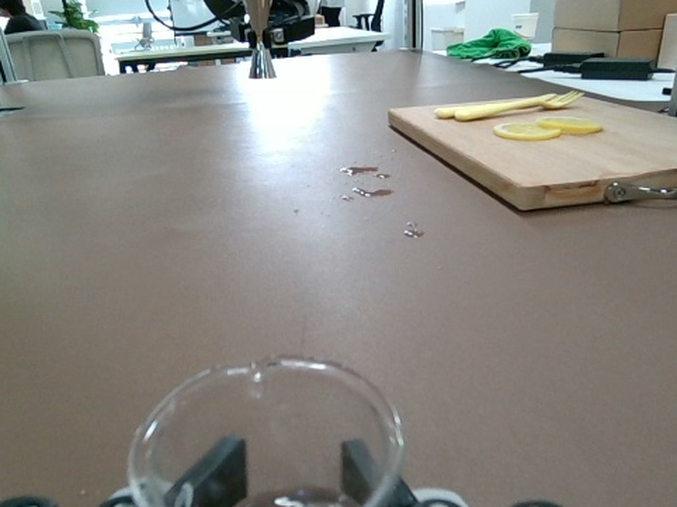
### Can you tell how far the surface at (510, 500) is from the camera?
About 15 centimetres

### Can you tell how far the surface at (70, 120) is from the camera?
About 84 centimetres

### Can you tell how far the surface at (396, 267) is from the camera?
About 30 centimetres

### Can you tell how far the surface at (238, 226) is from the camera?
About 37 centimetres

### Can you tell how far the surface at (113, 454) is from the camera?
About 18 centimetres

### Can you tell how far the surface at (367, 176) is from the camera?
About 46 centimetres

